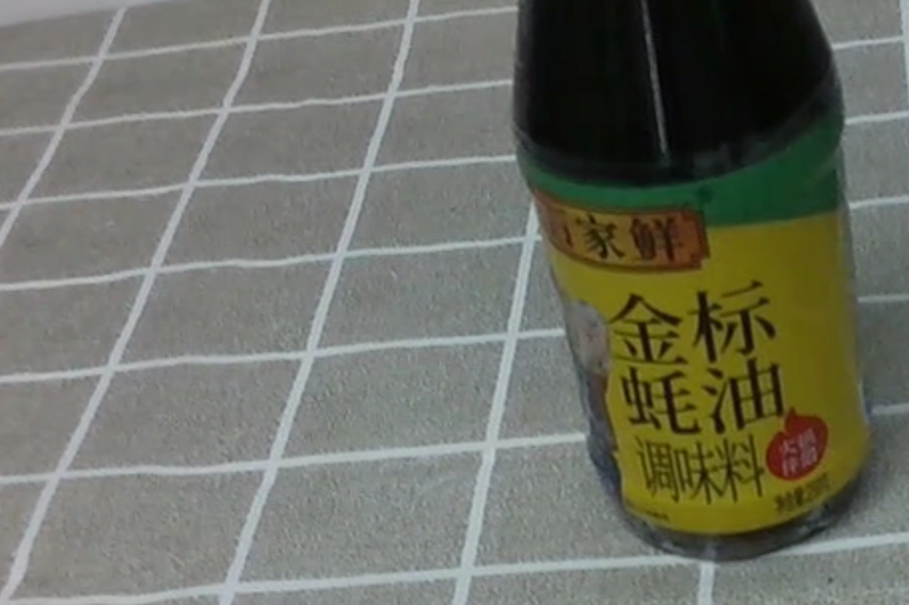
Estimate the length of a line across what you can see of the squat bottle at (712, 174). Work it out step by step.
Real span ≈ 5.3 cm
Endpoints: (530, 190), (839, 164)
Apparent span = √((839 − 530)² + (190 − 164)²) = 310 px
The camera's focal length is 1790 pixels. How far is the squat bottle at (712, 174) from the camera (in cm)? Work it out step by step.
Distance = focal length × real span ÷ apparent span = 1790 × 5.3 ÷ 310 = 30.6 cm
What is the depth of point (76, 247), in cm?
46.1
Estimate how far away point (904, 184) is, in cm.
43.3
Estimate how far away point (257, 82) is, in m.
0.516
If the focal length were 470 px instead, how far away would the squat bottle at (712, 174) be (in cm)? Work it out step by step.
Distance = focal length × real span ÷ apparent span = 470 × 5.3 ÷ 310 = 8.0 cm
